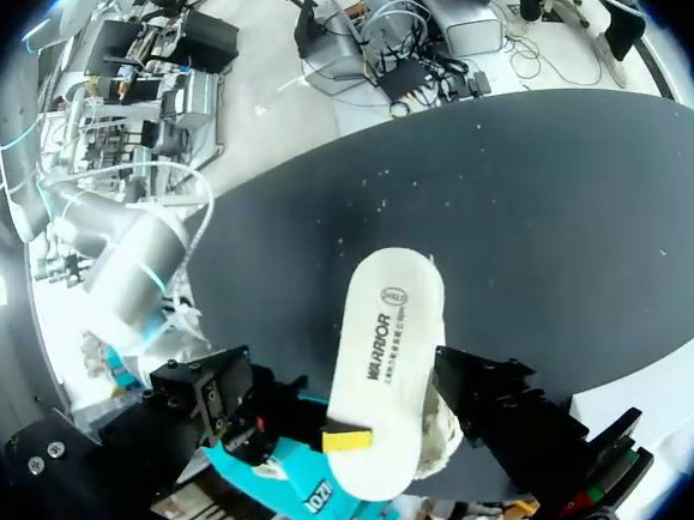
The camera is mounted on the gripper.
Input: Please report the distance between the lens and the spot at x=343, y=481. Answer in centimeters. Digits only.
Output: 17.6
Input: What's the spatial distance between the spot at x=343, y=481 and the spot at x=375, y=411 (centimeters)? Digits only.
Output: 10.3
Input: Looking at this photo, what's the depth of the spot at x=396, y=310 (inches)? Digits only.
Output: 6.4
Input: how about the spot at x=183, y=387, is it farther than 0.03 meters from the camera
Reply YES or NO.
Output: YES
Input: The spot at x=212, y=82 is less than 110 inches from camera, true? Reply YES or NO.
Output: YES
